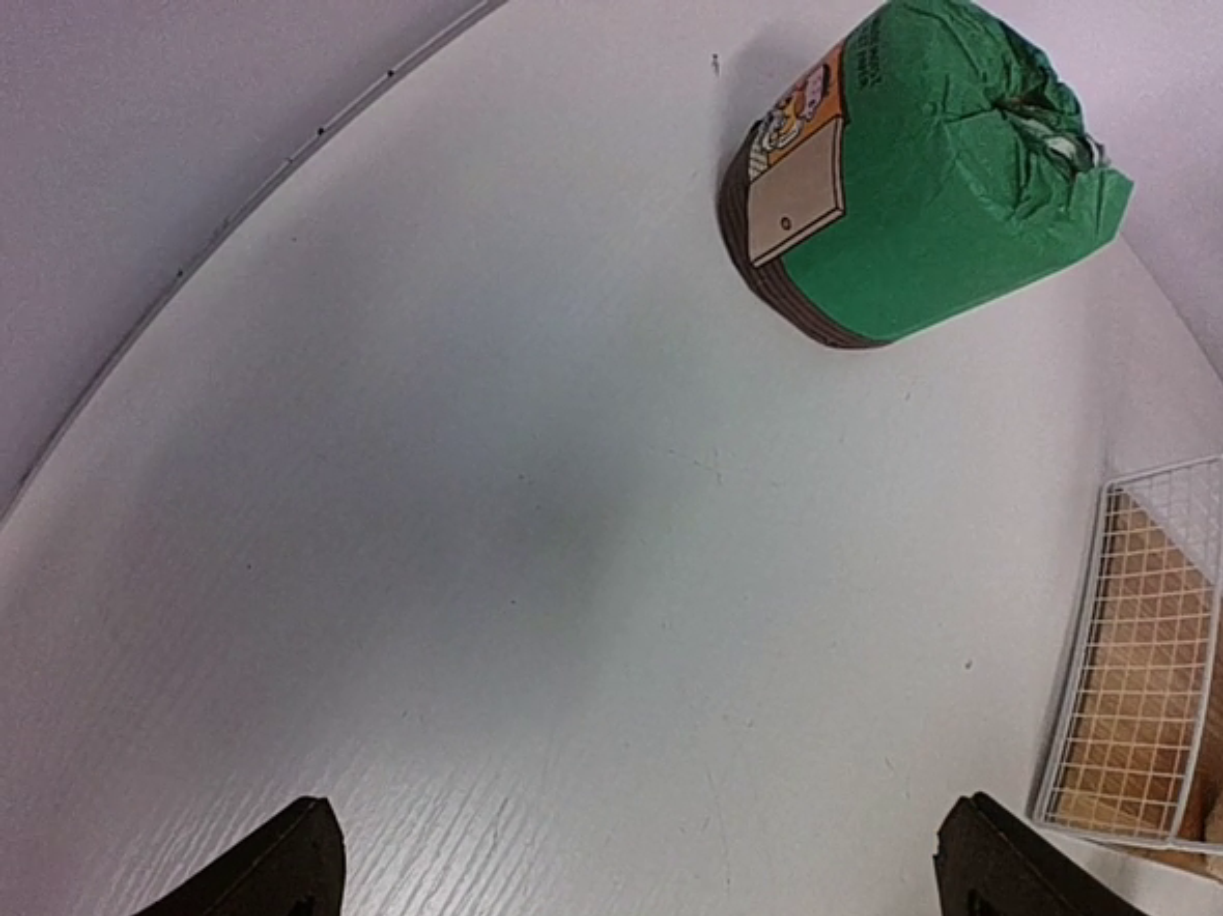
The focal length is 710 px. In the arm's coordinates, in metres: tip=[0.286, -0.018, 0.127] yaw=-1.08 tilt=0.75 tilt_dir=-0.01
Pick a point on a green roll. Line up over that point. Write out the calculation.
Green roll: at (927, 175)
Where the gripper would land: (474, 729)
Error right in the picture ≈ 0.102 m
Error up in the picture ≈ 0.162 m
Picture right, in the arm's axes = (cos(yaw), sin(yaw)) = (cos(-1.08), sin(-1.08)) = (0.471, -0.882)
Picture up, in the arm's axes = (-sin(yaw), cos(yaw)) = (0.882, 0.471)
Move = error right × picture right + error up × picture up = 0.102 × (0.471, -0.882) + 0.162 × (0.882, 0.471) = (0.191, -0.014) m
Goal = tip + move = (0.286, -0.018) + (0.191, -0.014) = (0.477, -0.032) m
Distance to move = √(0.191² + (-0.014)²) = 0.192 m
Lined up before the move (within 0.02 m)? 0.192 ≥ 0.02, so no
